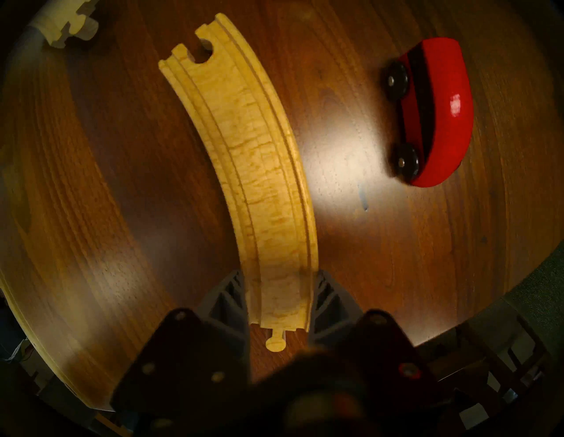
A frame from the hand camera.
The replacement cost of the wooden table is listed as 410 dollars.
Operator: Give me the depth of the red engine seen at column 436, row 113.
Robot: 8.1 centimeters, roughly.
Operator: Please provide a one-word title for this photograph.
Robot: Railway
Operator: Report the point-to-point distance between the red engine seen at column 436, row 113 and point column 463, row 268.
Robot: That's roughly 11.7 centimeters.
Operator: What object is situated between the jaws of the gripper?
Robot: A curved wooden track piece
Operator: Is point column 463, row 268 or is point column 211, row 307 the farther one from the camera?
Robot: Point column 463, row 268 lies farther out.
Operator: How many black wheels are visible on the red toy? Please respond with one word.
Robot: Two
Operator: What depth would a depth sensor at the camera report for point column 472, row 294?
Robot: 14.0 centimeters from the camera.
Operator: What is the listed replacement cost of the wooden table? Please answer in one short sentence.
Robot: The listed replacement cost is 410 dollars.
